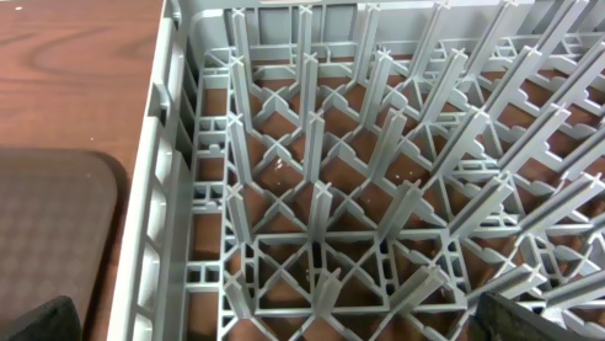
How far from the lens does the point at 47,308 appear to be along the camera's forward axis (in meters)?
0.08

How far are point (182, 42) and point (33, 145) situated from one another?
0.565 feet

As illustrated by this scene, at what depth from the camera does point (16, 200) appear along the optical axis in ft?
1.05

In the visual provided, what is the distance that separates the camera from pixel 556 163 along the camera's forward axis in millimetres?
342

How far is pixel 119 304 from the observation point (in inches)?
7.41

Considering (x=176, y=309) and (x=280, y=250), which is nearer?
(x=176, y=309)

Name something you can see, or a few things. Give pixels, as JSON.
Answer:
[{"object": "dishwasher rack", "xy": [371, 149]}]

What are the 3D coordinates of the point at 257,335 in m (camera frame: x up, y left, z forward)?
(-0.114, 0.031, 0.271)

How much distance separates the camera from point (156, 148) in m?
0.25

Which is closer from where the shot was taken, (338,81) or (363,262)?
(363,262)

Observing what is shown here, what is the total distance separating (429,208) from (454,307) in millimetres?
73

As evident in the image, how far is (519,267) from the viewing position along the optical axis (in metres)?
0.25

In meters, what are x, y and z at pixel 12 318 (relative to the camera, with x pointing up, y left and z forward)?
(-0.109, 0.214, 0.272)

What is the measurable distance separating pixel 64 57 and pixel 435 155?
0.39m

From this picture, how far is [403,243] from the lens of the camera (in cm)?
30.7

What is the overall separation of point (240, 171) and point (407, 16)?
215 mm

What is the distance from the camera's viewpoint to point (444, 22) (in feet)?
1.21

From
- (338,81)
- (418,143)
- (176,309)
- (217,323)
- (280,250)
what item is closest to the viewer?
(176,309)
